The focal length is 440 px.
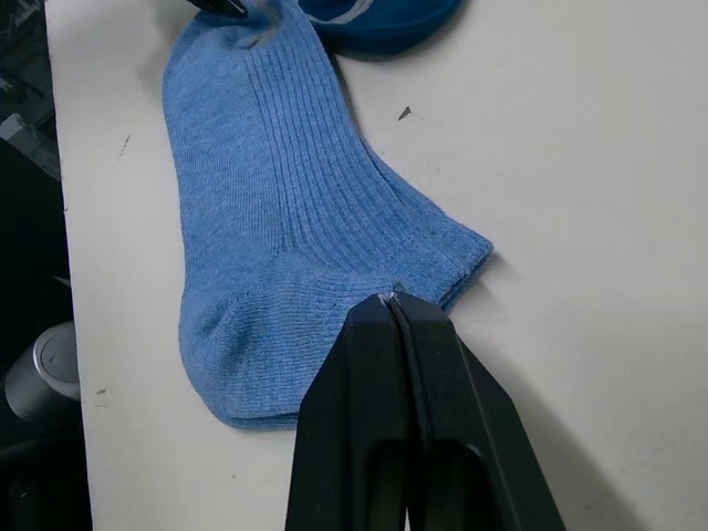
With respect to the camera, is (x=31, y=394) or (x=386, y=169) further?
(x=31, y=394)

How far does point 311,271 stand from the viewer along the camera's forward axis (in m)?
0.131

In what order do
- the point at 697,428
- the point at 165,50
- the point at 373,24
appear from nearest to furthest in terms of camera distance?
the point at 697,428 < the point at 373,24 < the point at 165,50

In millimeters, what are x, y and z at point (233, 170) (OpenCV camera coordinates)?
(-48, -38, 176)

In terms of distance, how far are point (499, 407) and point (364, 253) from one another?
7.8 cm

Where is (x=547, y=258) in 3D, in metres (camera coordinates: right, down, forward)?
(0.056, -0.002, 0.124)

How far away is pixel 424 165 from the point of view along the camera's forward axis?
15.3cm

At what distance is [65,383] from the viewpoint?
0.314 metres

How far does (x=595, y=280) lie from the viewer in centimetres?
11.8

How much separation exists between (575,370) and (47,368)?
1.141 feet

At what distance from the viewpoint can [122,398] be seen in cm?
16.4

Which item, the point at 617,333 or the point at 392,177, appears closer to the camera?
the point at 617,333

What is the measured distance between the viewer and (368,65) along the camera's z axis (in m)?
0.184

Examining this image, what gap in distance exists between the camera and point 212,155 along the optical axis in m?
0.186

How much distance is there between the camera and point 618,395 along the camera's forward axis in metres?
0.107

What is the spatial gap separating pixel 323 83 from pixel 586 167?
0.104 meters

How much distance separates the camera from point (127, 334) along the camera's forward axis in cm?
17.6

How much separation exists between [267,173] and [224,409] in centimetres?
8.8

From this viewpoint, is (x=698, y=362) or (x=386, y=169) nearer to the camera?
(x=698, y=362)

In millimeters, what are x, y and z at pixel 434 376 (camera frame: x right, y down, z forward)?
(12, 17, 65)

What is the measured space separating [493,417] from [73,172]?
0.260 meters

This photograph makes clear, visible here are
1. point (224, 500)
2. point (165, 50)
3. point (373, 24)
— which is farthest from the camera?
point (165, 50)

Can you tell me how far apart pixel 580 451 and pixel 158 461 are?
0.131 m
